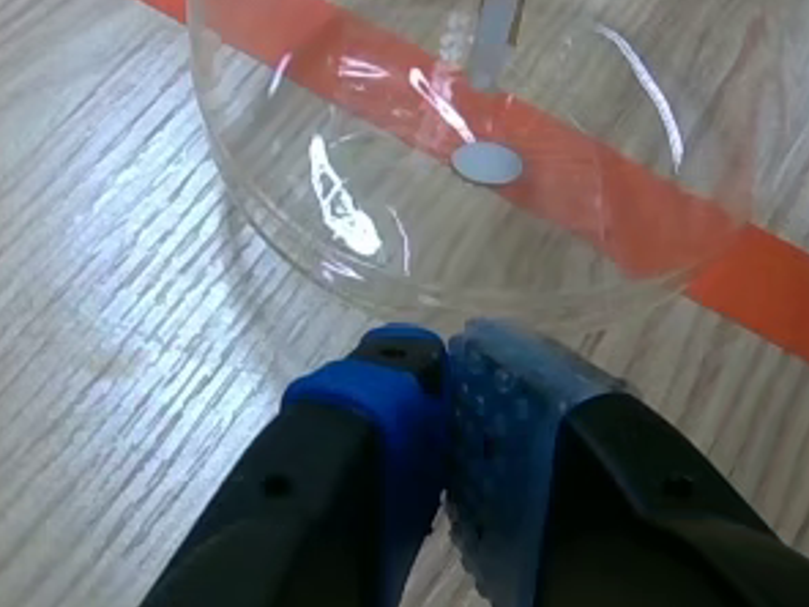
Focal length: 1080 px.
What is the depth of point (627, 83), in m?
0.199
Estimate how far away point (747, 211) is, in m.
0.186
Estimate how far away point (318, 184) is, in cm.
18.5
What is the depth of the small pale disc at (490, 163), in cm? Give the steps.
Actual size ≈ 1.2 cm
Edge pixels: (451, 156), (521, 170)
Apparent size = sqrt((521 - 451)^2 + (170 - 156)^2) = 71 px
Distance from the camera = focal length * actual size / apparent size = 1080 * 1.2 / 71 = 18.3 cm
